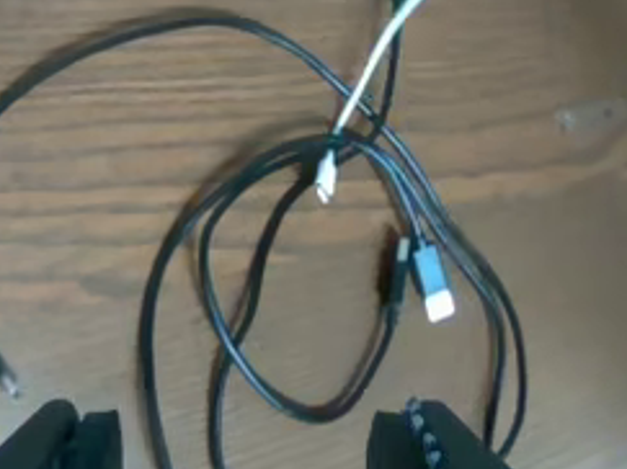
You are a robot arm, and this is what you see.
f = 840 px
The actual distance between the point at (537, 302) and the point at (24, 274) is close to 292 millimetres.
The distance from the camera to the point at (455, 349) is 456 millimetres.
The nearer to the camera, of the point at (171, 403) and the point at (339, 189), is the point at (171, 403).
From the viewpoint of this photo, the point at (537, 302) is 493 millimetres away.
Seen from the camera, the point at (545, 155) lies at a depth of 511 millimetres.
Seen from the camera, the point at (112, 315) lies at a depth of 353 millimetres.
